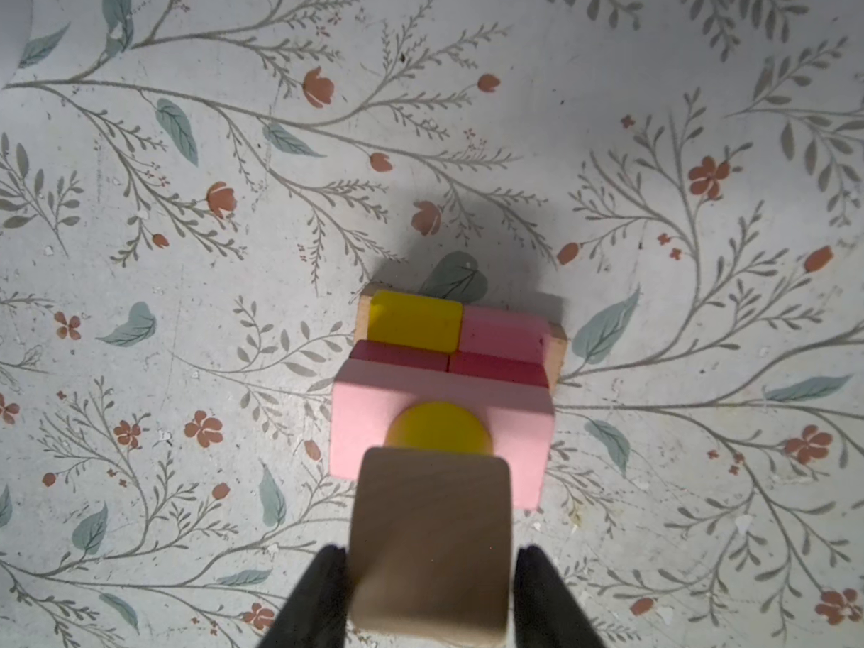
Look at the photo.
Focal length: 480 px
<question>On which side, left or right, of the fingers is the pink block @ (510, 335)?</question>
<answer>right</answer>
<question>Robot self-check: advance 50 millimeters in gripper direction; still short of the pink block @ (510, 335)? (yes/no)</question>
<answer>yes</answer>
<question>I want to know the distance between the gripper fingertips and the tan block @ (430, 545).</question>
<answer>0.012 meters</answer>
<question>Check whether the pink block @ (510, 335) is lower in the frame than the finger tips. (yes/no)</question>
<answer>no</answer>
